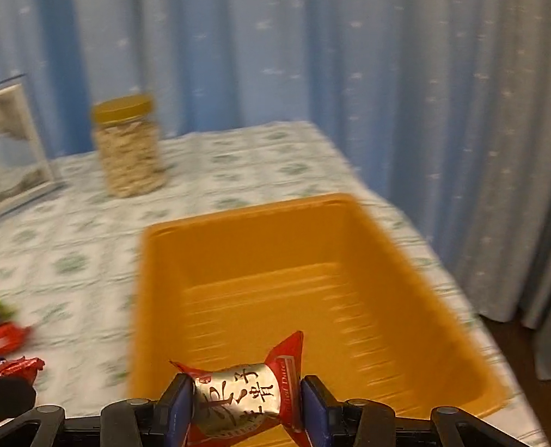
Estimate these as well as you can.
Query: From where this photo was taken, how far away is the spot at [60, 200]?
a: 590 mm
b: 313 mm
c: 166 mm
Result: a
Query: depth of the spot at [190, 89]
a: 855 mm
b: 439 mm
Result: a
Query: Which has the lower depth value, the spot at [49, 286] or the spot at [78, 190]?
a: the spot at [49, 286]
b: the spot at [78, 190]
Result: a
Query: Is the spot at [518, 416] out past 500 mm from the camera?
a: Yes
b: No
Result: b
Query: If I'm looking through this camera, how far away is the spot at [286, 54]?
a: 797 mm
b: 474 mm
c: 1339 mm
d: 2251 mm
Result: a
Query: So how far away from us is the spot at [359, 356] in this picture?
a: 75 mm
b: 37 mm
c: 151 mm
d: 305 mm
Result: d
